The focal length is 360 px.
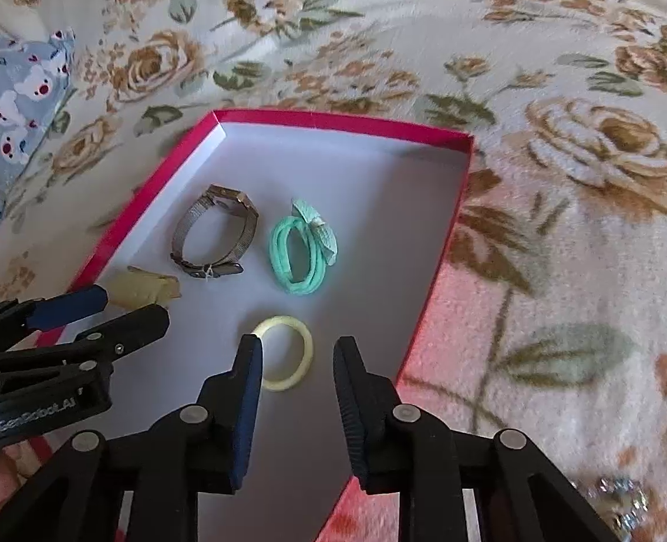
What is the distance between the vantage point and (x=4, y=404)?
7.8 centimetres

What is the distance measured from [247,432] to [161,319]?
0.366 ft

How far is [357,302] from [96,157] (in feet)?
1.29

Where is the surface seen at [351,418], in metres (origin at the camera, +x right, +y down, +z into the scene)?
(0.005, 0.038, 0.087)

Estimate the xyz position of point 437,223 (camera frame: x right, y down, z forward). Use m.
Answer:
(0.059, -0.026, 0.196)

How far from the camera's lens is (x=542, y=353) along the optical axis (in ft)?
0.49

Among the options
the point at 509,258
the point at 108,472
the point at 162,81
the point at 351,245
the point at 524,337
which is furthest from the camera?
the point at 162,81

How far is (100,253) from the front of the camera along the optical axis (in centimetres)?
21.7

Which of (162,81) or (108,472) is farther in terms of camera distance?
(162,81)

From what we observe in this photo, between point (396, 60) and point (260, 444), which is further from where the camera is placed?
point (396, 60)

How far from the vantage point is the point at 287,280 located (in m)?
0.20

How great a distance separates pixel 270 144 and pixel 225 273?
0.384ft

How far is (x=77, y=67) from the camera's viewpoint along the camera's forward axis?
0.44 metres

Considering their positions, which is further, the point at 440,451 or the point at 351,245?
the point at 351,245

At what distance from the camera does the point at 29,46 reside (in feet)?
1.30

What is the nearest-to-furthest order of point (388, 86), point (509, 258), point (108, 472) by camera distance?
point (108, 472), point (509, 258), point (388, 86)

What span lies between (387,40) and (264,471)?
1.213ft

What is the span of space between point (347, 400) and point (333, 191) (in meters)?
0.16

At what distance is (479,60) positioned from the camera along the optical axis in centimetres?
25.7

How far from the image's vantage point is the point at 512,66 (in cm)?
24.3

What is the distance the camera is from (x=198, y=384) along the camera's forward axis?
0.18 m

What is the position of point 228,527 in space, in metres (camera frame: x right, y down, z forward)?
(-0.045, 0.124, 0.136)

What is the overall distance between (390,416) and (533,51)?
32.9cm
